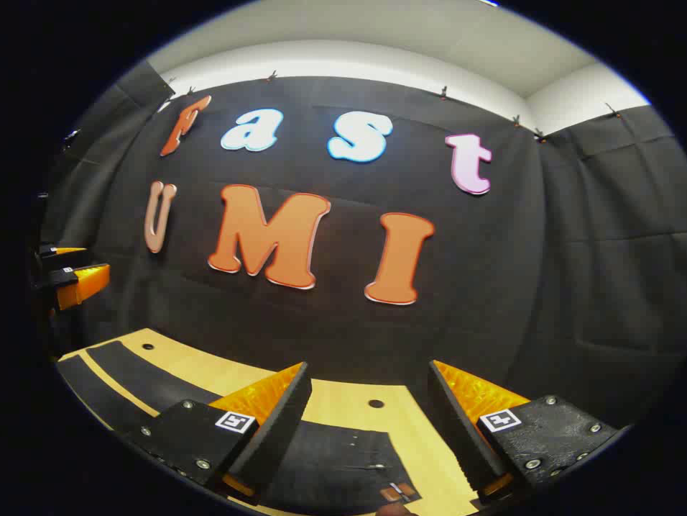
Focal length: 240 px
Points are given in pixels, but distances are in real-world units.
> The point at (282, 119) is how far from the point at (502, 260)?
0.969 m
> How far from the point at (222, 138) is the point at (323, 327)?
0.851 m
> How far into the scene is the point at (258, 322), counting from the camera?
0.667 m
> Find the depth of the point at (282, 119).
0.675 m
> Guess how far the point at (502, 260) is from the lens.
0.654 m
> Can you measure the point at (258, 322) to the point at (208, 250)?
0.303 m
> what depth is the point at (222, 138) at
0.672 m
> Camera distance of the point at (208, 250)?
0.649 m
